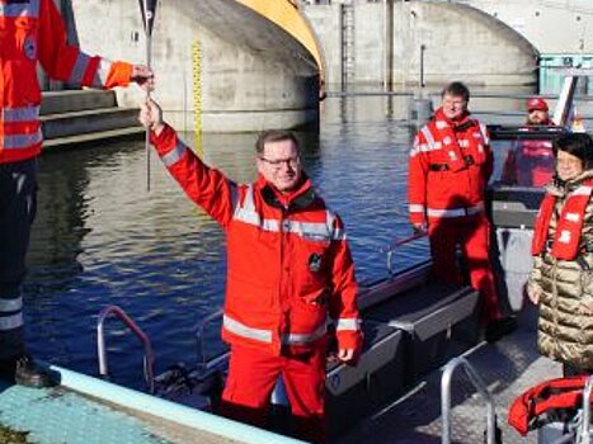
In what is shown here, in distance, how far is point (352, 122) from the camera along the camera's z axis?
32509 millimetres

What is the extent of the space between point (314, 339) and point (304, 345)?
0.22 feet

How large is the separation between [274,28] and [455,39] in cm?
1953

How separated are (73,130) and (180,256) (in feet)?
46.6

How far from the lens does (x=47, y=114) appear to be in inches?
1040

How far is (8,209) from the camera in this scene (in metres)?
4.28

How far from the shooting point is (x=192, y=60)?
29.6 m

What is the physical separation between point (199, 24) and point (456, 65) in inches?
944

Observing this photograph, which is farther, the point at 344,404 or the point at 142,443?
the point at 344,404

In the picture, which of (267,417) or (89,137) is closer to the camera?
(267,417)

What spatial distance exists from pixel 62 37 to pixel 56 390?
5.65 feet

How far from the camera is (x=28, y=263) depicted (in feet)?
42.4

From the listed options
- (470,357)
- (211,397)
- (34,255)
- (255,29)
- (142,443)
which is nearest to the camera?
(142,443)

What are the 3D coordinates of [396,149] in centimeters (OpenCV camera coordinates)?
(273, -199, 2511)

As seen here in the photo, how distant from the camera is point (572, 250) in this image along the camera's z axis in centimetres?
517

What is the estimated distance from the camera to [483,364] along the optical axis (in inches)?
282

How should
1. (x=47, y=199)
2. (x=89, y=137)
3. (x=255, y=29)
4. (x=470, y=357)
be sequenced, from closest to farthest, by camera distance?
(x=470, y=357) → (x=47, y=199) → (x=89, y=137) → (x=255, y=29)

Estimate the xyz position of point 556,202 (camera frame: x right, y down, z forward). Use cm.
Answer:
(150, -12, 534)

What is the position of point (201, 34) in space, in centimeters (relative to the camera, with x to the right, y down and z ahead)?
(-307, -605, 2952)

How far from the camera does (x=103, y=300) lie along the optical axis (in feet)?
36.8

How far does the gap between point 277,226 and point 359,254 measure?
354 inches

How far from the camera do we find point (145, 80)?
4.29 metres

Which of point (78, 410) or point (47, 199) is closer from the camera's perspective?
point (78, 410)
